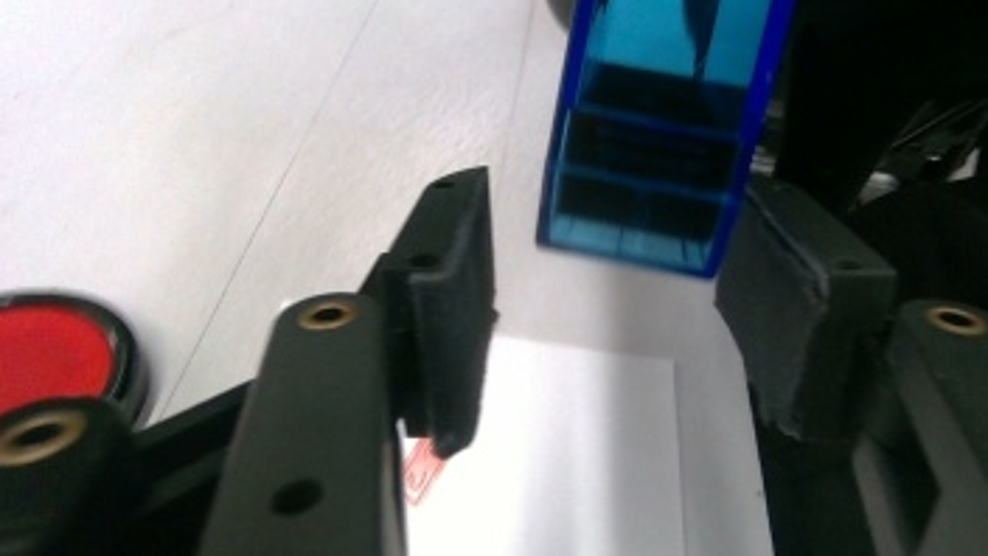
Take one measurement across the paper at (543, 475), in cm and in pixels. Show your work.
Physical span ≈ 8.8 cm
Edge pixels: (416, 475), (677, 475)
Apparent span = 677 − 416 = 261 px
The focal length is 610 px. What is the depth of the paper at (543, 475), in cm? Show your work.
Depth = focal length × physical span / apparent span = 610 × 8.8 / 261 = 20.6 cm
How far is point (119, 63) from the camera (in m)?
0.285
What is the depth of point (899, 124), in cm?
40.4
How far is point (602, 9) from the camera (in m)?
0.094
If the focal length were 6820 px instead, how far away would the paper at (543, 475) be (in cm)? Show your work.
Depth = focal length × physical span / apparent span = 6820 × 8.8 / 261 = 229.9 cm
